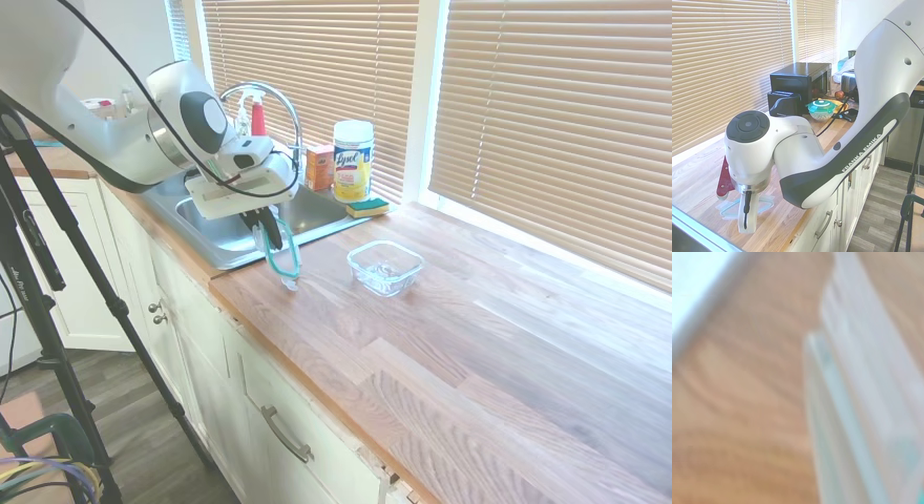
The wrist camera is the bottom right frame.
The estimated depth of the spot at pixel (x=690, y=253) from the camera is 0.228 m.
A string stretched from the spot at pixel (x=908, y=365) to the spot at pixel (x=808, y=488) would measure 0.063 m.
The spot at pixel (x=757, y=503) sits 0.220 m from the camera.
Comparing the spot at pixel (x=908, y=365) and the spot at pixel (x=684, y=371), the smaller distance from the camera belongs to the spot at pixel (x=684, y=371).
